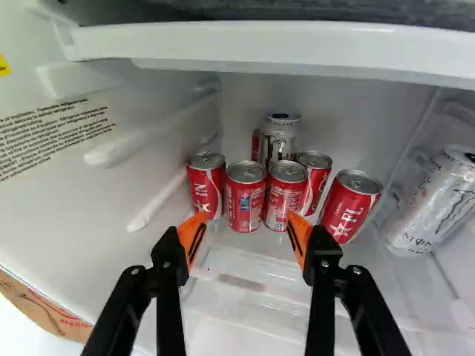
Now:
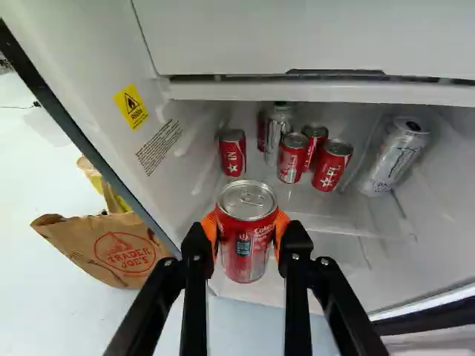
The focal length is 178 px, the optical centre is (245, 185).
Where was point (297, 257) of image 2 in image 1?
on the gripper
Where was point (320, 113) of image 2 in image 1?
[331, 139]
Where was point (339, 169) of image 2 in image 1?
[360, 213]
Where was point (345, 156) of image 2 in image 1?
[372, 194]
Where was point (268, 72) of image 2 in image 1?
out of view
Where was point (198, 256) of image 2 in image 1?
on the gripper
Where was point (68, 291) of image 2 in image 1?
[1, 325]
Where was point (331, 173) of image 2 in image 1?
[347, 218]
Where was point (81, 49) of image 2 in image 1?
out of view
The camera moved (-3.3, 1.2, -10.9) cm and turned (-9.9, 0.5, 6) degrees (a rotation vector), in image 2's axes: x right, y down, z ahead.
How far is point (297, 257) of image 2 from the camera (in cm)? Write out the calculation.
Same point in image 1: it moves with the camera, so can't triangulate
Estimated depth ~ 12.8 cm
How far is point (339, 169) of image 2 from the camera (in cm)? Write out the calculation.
Same point in image 1: (360, 213)
Lens distortion: small
With the camera's turn undone = (360, 213) rotated by (9.9, -0.5, -6) degrees = (358, 170)
Disparity in x = 358 - 339 = 19 px
Pixels from centre = 358 - 245 = 113 px
Depth = (focal length * move right - pixels from centre * move ahead) / disparity = (178 * (-3.3) - 113 * (-10.9)) / 19 = (-587.4 - (-1231.7)) / 19 = 644.3 / 19 = 33.9 cm
